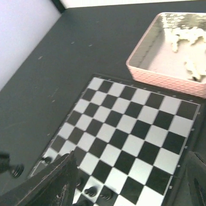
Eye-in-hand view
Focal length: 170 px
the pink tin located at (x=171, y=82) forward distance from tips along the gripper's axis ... 9 in
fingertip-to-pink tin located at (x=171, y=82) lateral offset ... right by 3 in
